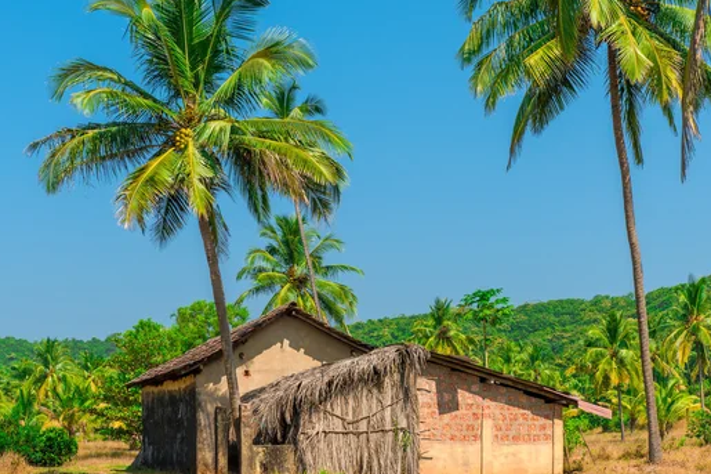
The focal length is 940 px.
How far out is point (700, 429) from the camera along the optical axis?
112ft

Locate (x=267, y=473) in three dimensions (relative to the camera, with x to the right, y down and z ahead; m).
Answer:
(-1.97, 5.26, 20.94)

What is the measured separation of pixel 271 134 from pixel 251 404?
6.27m

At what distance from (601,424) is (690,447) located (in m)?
29.3

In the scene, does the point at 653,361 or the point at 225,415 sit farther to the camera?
the point at 653,361

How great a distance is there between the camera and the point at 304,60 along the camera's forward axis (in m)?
21.1

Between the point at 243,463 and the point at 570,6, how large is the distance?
38.9ft

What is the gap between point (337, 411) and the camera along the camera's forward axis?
2165cm

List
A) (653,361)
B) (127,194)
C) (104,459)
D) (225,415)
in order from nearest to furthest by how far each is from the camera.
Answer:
(127,194)
(225,415)
(104,459)
(653,361)

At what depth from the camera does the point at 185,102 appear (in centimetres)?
2116

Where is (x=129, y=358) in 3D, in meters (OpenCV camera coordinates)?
(-8.10, 4.35, 33.47)

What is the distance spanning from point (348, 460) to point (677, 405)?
2084 centimetres

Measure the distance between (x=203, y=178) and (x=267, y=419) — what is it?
5611 millimetres

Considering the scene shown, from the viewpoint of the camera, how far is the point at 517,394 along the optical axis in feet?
75.7

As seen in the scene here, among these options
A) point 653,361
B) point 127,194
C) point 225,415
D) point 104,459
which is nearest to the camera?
point 127,194

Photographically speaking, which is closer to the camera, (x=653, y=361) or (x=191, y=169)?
(x=191, y=169)

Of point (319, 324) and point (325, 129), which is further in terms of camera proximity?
point (319, 324)

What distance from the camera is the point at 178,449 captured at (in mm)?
24310

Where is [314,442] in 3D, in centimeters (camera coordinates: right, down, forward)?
(-94, 467, 2136)

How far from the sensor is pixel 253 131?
21.0m

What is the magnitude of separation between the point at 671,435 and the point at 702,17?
35.5 meters

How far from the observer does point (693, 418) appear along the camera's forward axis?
116ft

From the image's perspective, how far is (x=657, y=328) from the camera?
224ft
